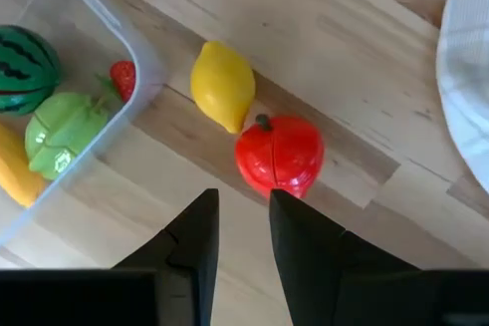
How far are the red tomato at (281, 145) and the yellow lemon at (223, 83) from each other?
~2.1in

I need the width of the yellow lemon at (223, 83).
About 1.7in across.

